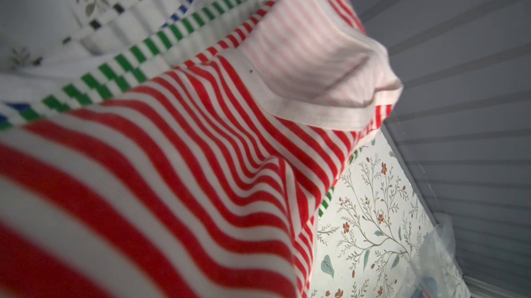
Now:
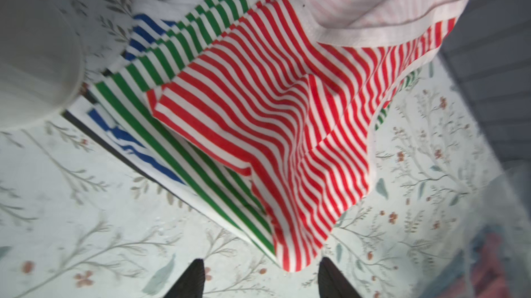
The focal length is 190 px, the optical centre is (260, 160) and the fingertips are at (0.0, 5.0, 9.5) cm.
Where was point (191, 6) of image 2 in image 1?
[66, 80]
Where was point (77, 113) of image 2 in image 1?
out of view
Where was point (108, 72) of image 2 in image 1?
out of view
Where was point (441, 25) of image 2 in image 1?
[381, 109]
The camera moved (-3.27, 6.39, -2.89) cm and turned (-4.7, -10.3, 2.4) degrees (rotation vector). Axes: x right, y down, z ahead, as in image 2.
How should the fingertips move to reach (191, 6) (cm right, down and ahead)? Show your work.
Same point in image 1: (66, 80)
Lens distortion: small
Without the rotation = (66, 80) rotated by (4.7, 10.3, -2.4) degrees = (118, 81)
Parallax in y = 81 − 6 = 75 px
Pixels from centre = 81 − 160 = -79 px
Depth = (focal length × move down − pixels from centre × move ahead) / parallax = (190 × 6.39 − (-79) × (-2.89)) / 75 = (1214.1 − 228.31) / 75 = 985.79 / 75 = 13.1 cm
Right of the camera ≈ -4.8 cm
Down from the camera ≈ -10.0 cm
From the fingertips = (right, down, depth) − fingertips = (-4.8, -10.0, 13.1) − (0.0, 5.0, 9.5) = (-4.8, -15.0, 3.6) cm
Would closing now pinch that exact spot? no
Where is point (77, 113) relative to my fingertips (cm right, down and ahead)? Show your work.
Same point in image 1: out of view, so can't triangulate
Depth by eye ≈ 12.7 cm
Right of the camera ≈ -12.3 cm
Down from the camera ≈ -3.0 cm
From the fingertips = (right, down, depth) − fingertips = (-12.3, -3.0, 12.7) − (0.0, 5.0, 9.5) = (-12.3, -8.0, 3.2) cm
Would closing now pinch that exact spot? no
